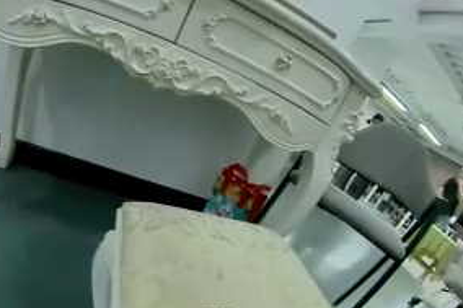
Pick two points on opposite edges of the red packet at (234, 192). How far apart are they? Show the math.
Real size ≈ 19.8 cm
Opposite edges: (213, 184), (263, 205)
Apparent size = √((263 - 213)² + (205 - 184)²) = 54 px
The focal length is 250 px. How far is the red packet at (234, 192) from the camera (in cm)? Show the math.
Distance = focal length × real size / apparent size = 250 × 19.8 / 54 = 91.7 cm
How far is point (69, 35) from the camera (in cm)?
36.0
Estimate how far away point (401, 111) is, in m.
4.597
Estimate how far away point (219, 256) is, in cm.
25.6
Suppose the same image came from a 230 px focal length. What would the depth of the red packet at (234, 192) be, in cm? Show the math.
Distance = focal length × real size / apparent size = 230 × 19.8 / 54 = 84.3 cm
